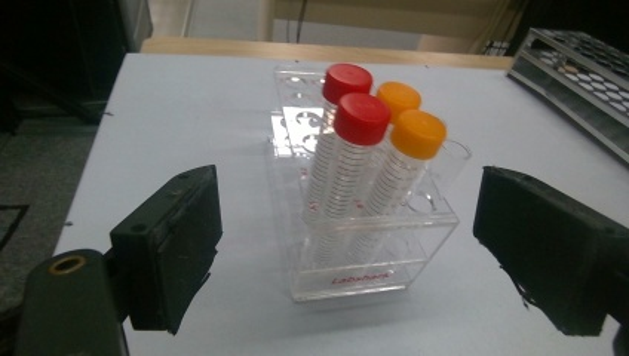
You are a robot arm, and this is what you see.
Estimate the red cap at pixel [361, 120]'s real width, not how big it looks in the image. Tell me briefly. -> Looks like 0.7 inches.
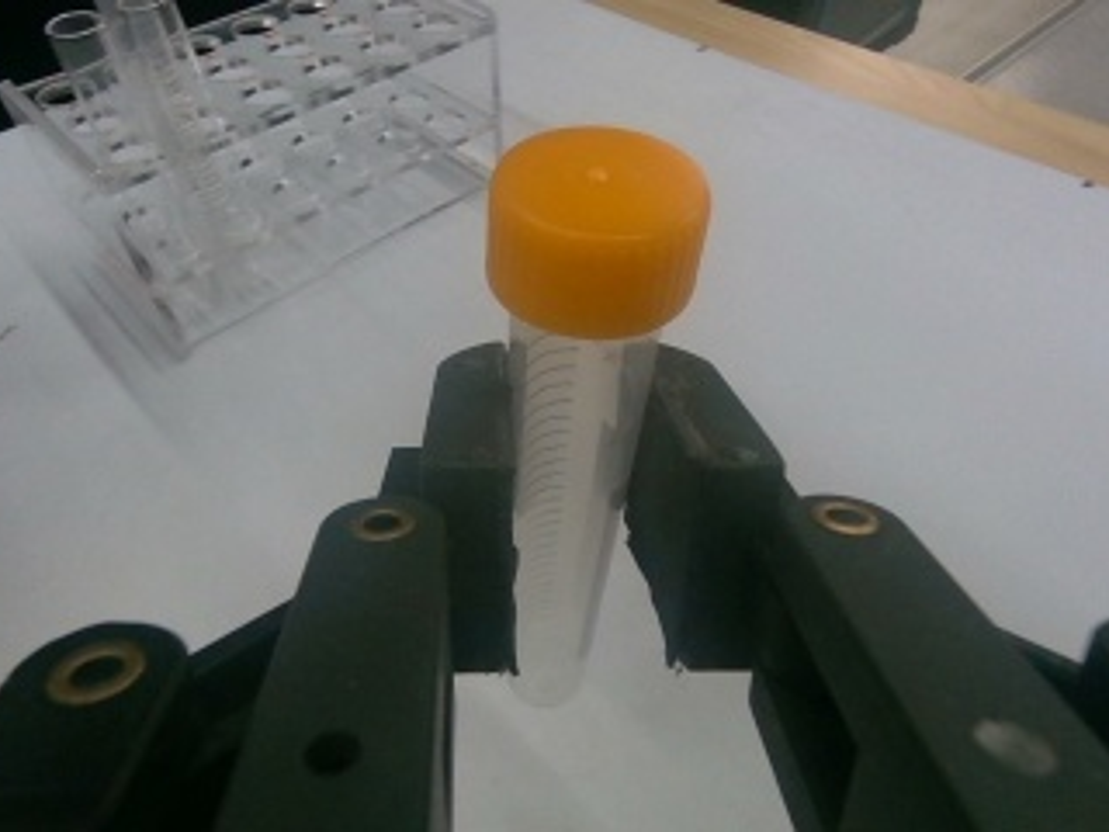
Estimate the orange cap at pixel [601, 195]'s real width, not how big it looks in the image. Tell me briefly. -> Looks like 0.7 inches.
